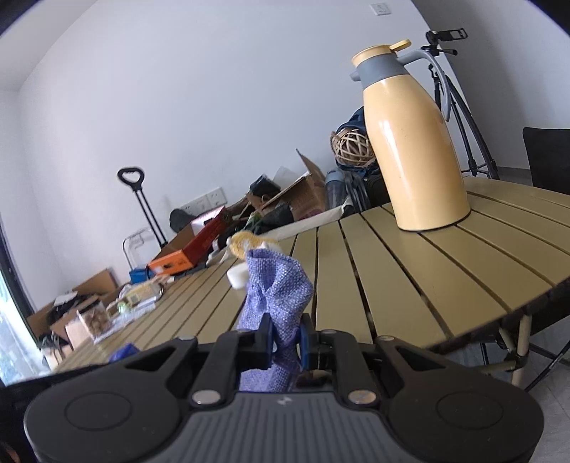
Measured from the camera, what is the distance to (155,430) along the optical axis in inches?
1.58

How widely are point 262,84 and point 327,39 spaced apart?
0.420 meters

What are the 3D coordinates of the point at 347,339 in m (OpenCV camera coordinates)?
(0.022, 0.030, 0.092)

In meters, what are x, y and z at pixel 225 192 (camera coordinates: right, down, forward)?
(-0.307, -0.327, 1.288)

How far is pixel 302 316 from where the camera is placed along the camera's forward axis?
0.130m

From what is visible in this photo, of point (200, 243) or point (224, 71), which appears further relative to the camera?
point (224, 71)

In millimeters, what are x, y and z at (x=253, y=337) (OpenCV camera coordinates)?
(-13, 32, 100)

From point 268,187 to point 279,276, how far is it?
100.5cm

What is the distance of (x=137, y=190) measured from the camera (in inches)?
42.44

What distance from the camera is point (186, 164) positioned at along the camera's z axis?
1.261 metres

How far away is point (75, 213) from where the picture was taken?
141.3cm

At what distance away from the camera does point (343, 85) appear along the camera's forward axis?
105.0 centimetres

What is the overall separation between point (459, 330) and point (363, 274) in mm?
177

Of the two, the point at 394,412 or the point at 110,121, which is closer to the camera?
the point at 394,412

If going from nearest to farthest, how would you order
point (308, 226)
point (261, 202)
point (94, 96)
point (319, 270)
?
point (319, 270)
point (308, 226)
point (261, 202)
point (94, 96)

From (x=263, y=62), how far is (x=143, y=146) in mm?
801

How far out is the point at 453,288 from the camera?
222 millimetres

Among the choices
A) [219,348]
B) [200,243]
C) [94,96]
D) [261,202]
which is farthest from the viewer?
[94,96]

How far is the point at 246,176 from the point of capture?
125.1 cm

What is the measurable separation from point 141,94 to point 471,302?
5.571 ft

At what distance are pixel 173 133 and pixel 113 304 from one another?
0.913 meters

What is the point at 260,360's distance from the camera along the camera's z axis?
0.092 m

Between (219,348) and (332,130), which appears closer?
(219,348)
